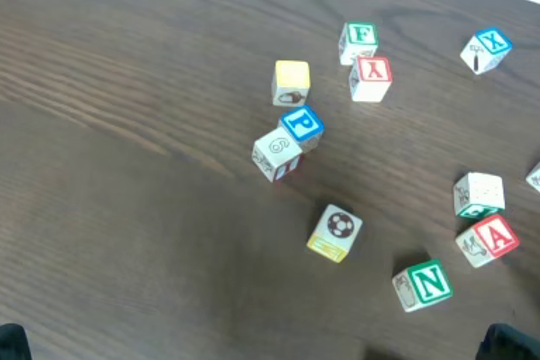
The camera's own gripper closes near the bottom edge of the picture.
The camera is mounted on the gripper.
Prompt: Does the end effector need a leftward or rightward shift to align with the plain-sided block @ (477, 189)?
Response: right

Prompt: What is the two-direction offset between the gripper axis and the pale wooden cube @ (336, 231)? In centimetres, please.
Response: right 6.7 centimetres and down 11.2 centimetres

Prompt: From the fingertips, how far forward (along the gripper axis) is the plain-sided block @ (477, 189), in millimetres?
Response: 274 millimetres

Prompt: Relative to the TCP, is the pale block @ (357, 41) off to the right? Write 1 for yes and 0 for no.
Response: 1

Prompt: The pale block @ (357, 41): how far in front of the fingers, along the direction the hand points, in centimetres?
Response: 39.1 centimetres

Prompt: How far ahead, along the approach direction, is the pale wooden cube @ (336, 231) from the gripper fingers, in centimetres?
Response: 23.3 centimetres

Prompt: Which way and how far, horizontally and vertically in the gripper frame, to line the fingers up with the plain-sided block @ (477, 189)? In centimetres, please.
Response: right 19.0 centimetres and down 9.5 centimetres

